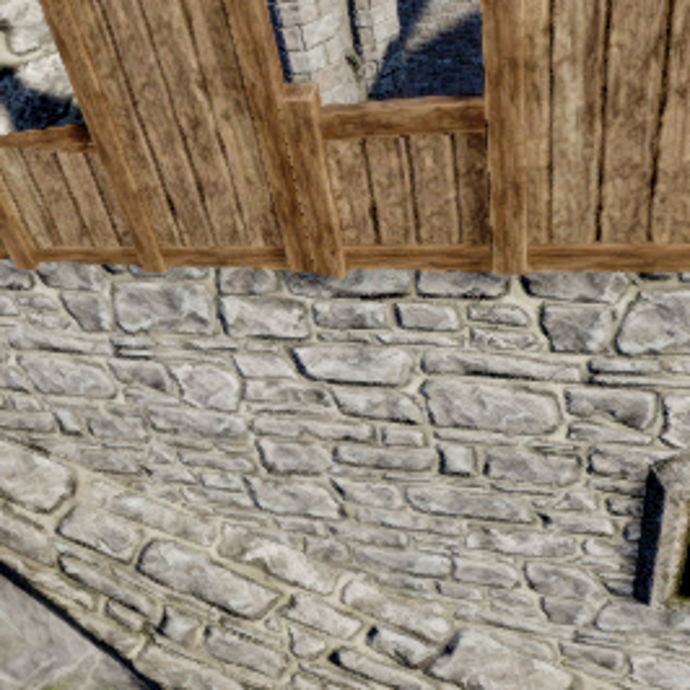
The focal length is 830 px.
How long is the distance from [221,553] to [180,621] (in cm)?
97

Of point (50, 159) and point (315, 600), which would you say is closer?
point (50, 159)

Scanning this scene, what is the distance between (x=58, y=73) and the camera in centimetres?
557

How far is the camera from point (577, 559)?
634 centimetres

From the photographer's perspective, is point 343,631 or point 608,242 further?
point 343,631

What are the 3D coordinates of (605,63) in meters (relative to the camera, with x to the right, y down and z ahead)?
(1.05, -1.18, 3.66)

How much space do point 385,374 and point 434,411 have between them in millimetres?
413

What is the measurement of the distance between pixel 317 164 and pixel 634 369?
2087 millimetres

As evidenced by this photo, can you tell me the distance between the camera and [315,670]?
782 centimetres

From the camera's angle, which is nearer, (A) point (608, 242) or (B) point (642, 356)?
(A) point (608, 242)

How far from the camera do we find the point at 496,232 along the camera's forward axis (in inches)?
169

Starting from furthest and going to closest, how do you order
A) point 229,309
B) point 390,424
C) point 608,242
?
point 390,424, point 229,309, point 608,242

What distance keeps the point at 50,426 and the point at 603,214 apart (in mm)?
4517

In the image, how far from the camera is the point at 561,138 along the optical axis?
12.9 ft

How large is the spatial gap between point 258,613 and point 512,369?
364 centimetres

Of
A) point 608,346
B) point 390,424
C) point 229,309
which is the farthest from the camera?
point 390,424

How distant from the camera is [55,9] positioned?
12.3 feet

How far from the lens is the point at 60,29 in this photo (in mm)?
3817

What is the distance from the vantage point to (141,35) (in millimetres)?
3826

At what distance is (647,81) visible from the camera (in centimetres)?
368

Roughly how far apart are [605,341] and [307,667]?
15.0 feet

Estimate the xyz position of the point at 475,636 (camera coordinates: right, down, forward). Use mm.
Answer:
(989, 2361, 7361)

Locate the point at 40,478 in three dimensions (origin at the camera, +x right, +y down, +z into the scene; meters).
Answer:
(-2.65, 1.16, 6.93)
